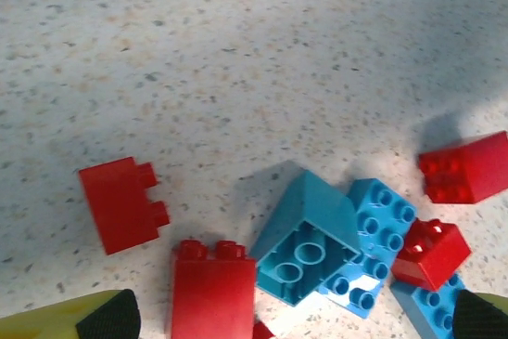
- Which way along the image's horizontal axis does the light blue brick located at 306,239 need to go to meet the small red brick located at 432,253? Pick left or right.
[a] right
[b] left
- a
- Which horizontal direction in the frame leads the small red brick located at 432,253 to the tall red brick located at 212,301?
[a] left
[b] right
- a
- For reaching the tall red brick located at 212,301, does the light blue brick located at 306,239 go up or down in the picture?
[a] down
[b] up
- a
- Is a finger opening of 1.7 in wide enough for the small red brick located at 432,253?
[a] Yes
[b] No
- a
